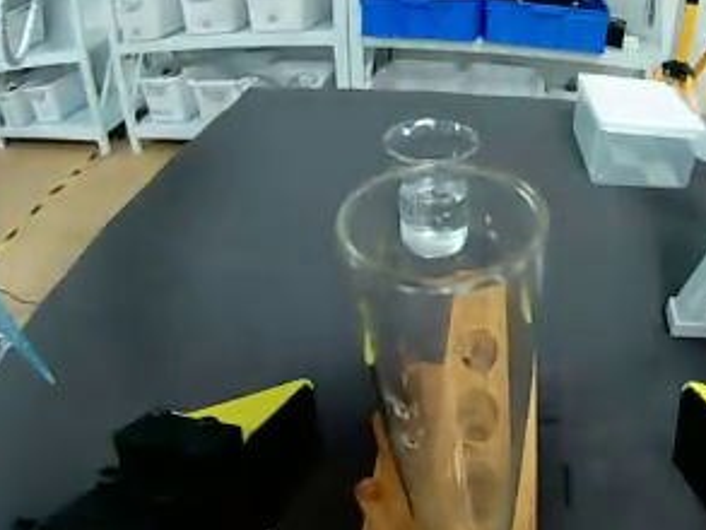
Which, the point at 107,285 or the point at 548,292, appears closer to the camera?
the point at 548,292

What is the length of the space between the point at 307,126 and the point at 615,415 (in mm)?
450

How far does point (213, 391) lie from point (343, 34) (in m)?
1.68

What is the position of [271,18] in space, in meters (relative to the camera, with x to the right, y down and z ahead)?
(-0.358, -0.905, 1.762)

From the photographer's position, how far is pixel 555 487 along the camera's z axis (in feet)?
0.72

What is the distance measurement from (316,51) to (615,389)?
205.3cm

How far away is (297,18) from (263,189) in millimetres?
1515

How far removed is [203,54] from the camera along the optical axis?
7.462 feet

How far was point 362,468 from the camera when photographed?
246 mm

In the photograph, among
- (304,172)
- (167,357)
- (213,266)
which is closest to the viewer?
(167,357)

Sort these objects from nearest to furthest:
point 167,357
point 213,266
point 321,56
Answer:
point 167,357, point 213,266, point 321,56

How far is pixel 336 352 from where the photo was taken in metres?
0.31

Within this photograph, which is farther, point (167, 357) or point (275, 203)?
point (275, 203)

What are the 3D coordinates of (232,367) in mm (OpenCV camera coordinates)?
(-77, 63, 307)

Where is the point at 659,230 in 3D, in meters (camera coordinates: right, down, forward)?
(0.245, -0.025, 0.358)

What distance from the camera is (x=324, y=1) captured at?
5.974ft

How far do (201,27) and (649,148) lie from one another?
77.02 inches

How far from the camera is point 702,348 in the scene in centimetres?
26.2

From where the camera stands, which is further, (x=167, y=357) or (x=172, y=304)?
(x=172, y=304)

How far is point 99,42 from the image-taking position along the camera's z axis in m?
2.29

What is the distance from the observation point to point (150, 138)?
8.072 feet

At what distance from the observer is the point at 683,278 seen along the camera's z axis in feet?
1.02

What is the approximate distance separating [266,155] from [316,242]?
168 mm
